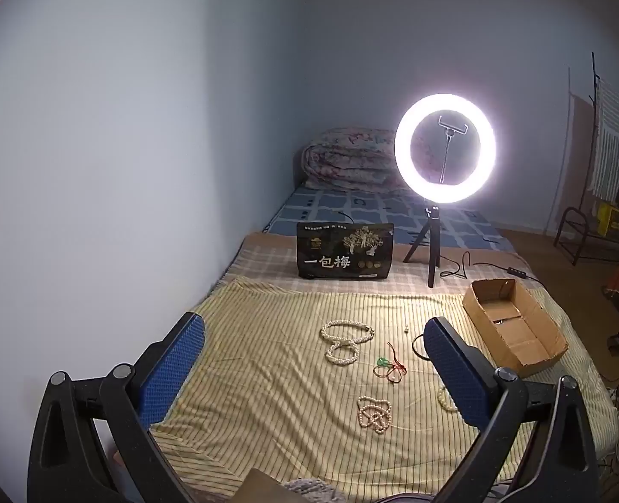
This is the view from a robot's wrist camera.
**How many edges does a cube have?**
12 edges

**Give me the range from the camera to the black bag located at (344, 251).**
Maybe 64.3 cm.

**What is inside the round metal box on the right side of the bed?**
The box is rectangular cardboard, not round metal.

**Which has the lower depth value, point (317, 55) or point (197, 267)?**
Point (197, 267) is closer to the camera.

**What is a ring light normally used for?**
It gives even lighting for taking photos or filming videos.

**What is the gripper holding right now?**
The gripper is open and isn't holding anything.

